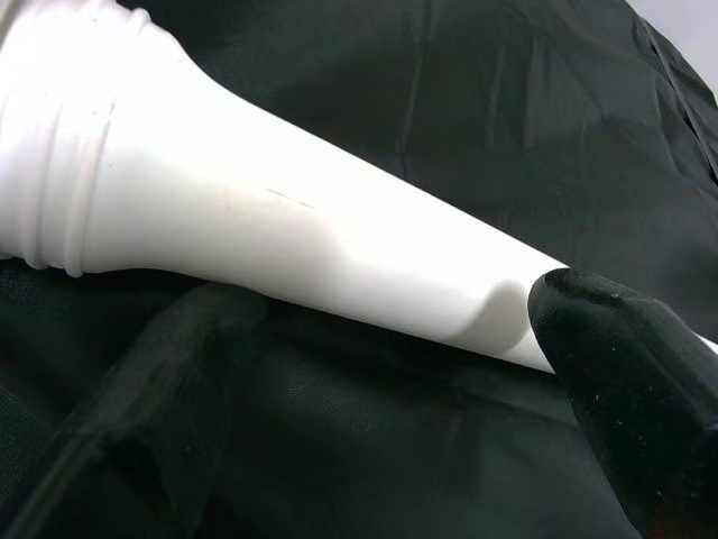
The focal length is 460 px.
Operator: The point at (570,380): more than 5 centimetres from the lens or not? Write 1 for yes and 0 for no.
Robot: 1
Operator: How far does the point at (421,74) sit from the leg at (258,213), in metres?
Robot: 0.111 metres
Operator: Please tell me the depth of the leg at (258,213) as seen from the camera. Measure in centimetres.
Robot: 8.4 centimetres
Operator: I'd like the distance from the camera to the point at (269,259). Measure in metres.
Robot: 0.089 metres
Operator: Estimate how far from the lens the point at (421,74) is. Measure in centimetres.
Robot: 16.7 centimetres
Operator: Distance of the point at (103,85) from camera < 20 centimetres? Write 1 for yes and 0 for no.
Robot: 1
